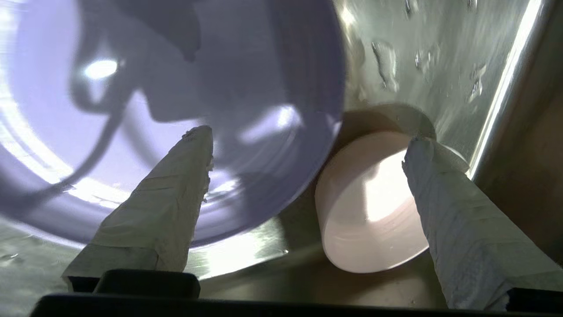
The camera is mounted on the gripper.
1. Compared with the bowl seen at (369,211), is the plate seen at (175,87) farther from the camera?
No
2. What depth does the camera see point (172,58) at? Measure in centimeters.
16.2 centimeters
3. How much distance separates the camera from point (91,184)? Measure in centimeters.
18.2 centimeters
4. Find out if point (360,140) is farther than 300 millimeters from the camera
No
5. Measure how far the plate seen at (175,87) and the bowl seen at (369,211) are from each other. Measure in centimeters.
16.9 centimeters
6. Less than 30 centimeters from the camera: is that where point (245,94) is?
Yes
